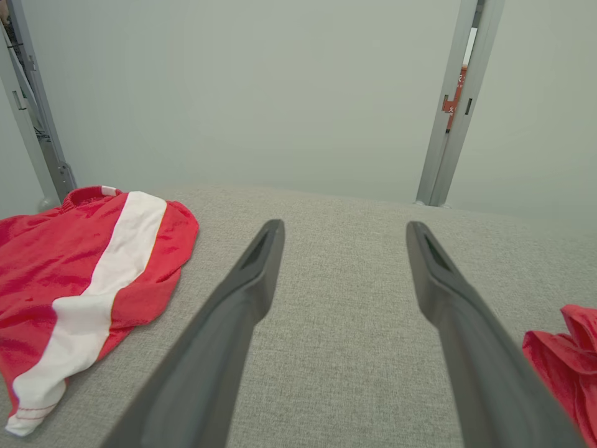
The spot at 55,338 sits 227 mm from the camera.
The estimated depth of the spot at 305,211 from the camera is 415 mm.
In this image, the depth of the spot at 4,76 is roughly 559 mm.
